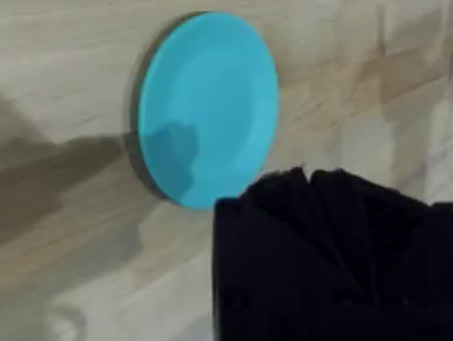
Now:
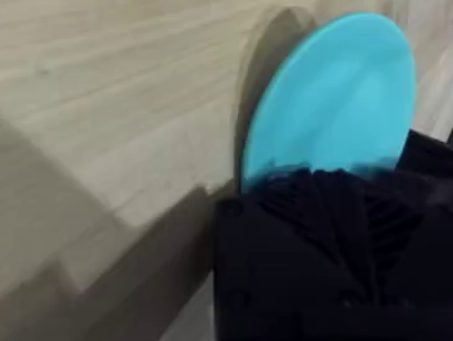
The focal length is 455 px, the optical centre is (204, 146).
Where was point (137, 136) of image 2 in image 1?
[23, 56]
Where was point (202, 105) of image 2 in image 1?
[92, 47]
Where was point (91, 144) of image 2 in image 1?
out of view
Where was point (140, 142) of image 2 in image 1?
[27, 61]
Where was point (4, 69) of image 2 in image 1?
out of view
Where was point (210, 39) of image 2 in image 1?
out of view
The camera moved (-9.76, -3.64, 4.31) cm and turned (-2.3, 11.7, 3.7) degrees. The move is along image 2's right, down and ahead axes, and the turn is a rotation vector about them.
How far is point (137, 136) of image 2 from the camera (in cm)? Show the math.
Same point in image 1: (23, 56)
Lens distortion: small
With the camera's turn undone = (23, 56) rotated by (2.3, -11.7, -3.7) degrees = (-105, 42)
Parallax in x = -105 - 137 = -242 px
Pixels from centre = -105 - 204 = -309 px
Depth = (focal length × move right - pixels from centre × move ahead) / parallax = (455 × (-9.76) - (-309) × 4.31) / (-242) = (-4440.8 - (-1331.79)) / (-242) = -3109.01 / (-242) = 12.8 cm
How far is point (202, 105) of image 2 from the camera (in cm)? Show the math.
Same point in image 1: (92, 47)
Lens distortion: small
With the camera's turn undone = (92, 47) rotated by (2.3, -11.7, -3.7) degrees = (-23, 30)
Parallax in x = -23 - 202 = -225 px
Pixels from centre = -23 - 204 = -227 px
Depth = (focal length × move right - pixels from centre × move ahead) / parallax = (455 × (-9.76) - (-227) × 4.31) / (-225) = (-4440.8 - (-978.37)) / (-225) = -3462.43 / (-225) = 15.4 cm
